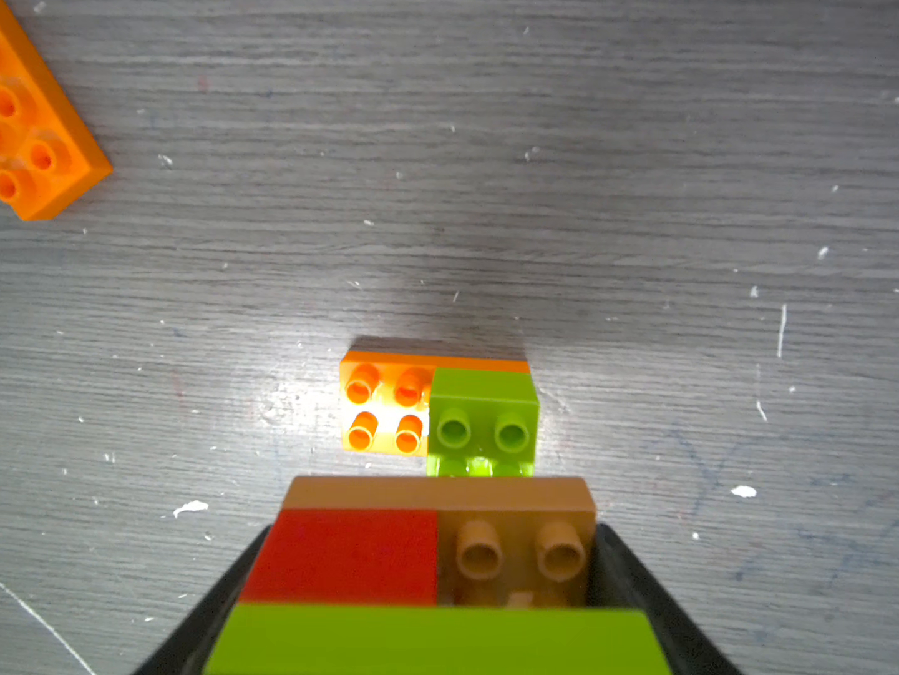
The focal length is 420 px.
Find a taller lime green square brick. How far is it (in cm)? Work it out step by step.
Position in the image: (485, 407)
Endpoints: (429, 421), (537, 426)
Size in pixels = √((537 - 429)² + (426 - 421)²) = 108 px
Physical size ≈ 3.0 cm
Depth = focal length · physical size / size in pixels = 420 · 3.0 / 108 = 11.7 cm
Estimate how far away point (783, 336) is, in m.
0.133
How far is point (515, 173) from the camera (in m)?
0.128
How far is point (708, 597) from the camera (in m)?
0.160
